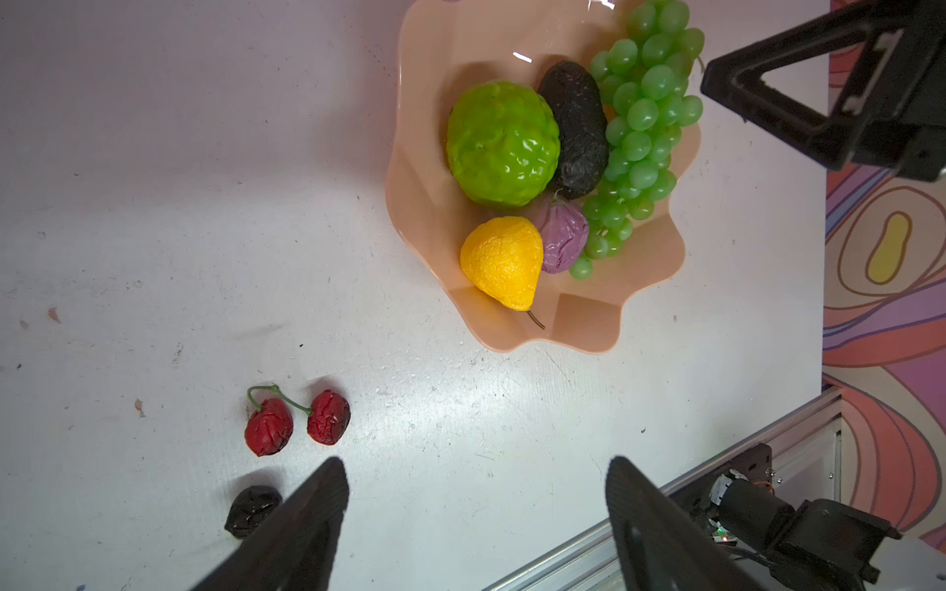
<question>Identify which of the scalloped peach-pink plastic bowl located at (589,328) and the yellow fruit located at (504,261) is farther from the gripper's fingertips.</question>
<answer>The scalloped peach-pink plastic bowl.</answer>
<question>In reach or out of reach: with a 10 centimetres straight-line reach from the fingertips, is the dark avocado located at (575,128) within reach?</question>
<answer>Nope.</answer>
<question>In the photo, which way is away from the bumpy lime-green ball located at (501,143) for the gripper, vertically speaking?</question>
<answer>Down.</answer>
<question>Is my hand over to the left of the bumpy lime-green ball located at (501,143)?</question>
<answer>Yep.</answer>
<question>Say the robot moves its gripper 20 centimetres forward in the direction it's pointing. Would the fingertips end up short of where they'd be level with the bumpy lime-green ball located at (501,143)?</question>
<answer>Nope.</answer>
